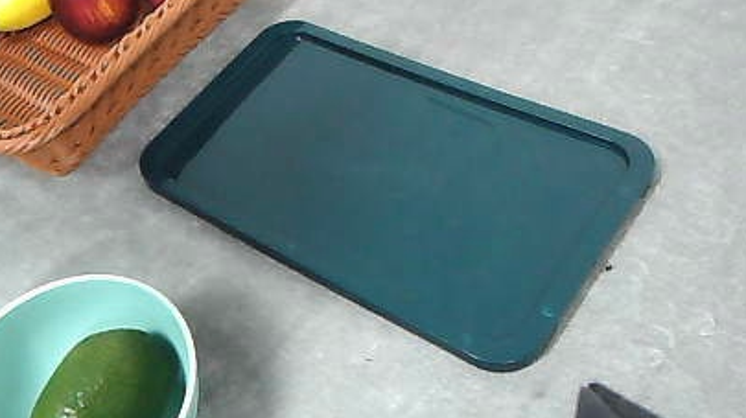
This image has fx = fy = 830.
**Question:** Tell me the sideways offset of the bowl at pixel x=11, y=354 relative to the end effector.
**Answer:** 13 centimetres to the left to line up with the bowl at pixel x=11, y=354.

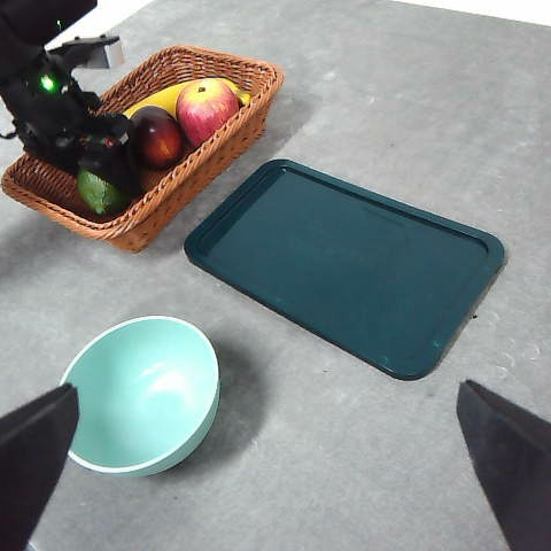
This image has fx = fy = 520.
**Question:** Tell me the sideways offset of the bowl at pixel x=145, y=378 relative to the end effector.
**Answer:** 10 centimetres to the left to line up with the bowl at pixel x=145, y=378.

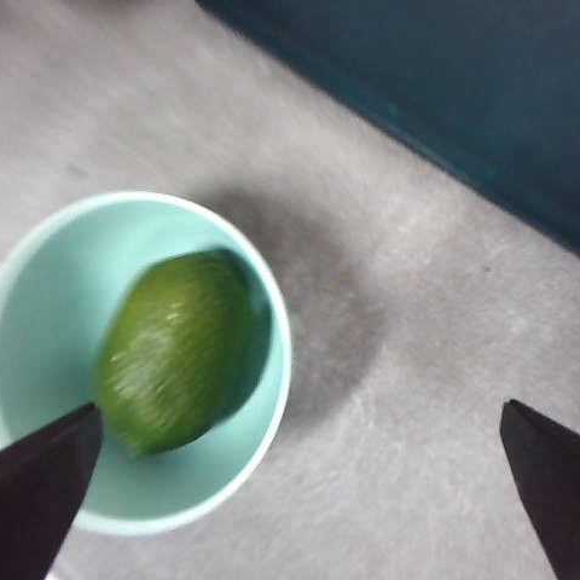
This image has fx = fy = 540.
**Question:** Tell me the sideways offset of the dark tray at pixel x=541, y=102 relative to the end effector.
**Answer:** 10 centimetres to the right to line up with the dark tray at pixel x=541, y=102.

